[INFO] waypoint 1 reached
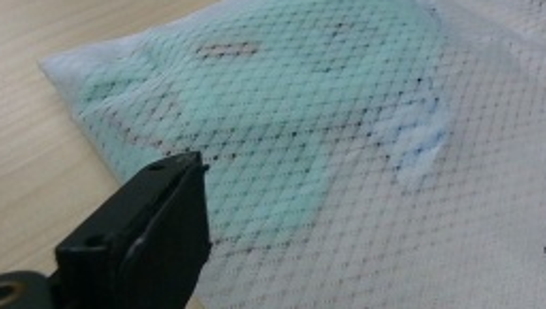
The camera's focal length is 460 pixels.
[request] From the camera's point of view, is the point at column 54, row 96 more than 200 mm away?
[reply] yes
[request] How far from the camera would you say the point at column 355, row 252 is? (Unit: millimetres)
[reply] 185 mm
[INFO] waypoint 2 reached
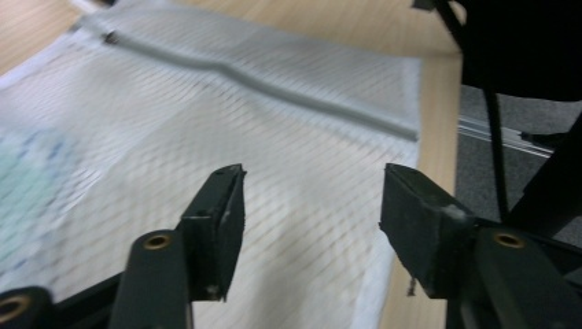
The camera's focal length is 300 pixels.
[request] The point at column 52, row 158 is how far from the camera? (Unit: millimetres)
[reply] 164 mm
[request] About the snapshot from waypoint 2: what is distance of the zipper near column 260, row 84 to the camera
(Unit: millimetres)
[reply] 216 mm
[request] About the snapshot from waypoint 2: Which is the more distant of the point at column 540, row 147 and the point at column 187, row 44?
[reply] the point at column 540, row 147
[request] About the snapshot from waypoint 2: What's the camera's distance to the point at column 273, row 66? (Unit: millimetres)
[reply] 228 mm
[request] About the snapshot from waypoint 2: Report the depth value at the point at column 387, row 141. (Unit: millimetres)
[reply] 191 mm
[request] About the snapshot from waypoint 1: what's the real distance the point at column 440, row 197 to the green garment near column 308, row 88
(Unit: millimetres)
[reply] 82 mm
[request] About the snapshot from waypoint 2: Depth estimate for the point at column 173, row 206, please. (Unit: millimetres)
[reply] 154 mm
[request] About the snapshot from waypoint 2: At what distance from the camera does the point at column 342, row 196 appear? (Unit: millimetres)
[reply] 165 mm
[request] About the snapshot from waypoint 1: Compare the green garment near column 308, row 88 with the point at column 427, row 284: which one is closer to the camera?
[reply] the point at column 427, row 284
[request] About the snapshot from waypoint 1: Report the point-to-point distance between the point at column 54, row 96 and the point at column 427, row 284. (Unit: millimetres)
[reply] 217 mm
